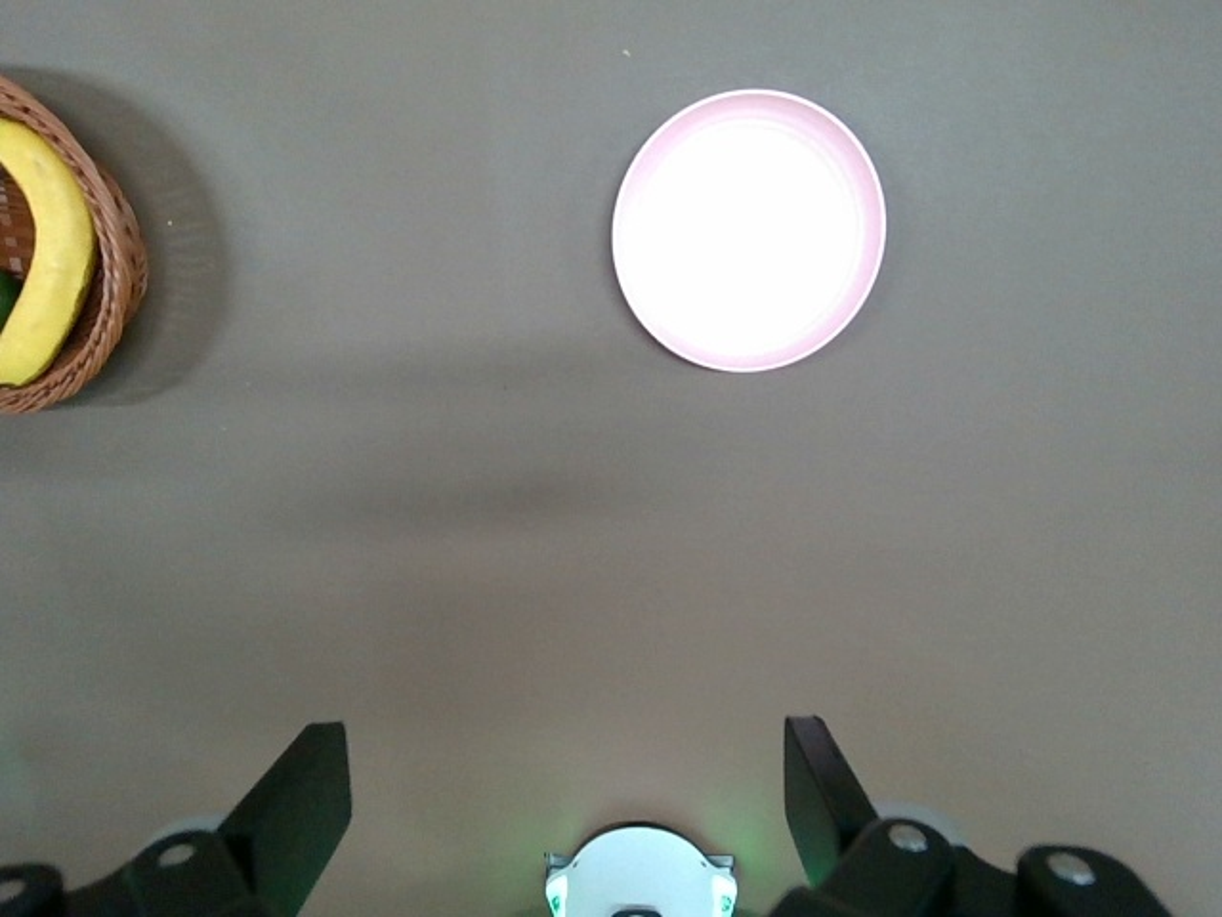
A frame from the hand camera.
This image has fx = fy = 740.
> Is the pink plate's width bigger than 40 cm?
No.
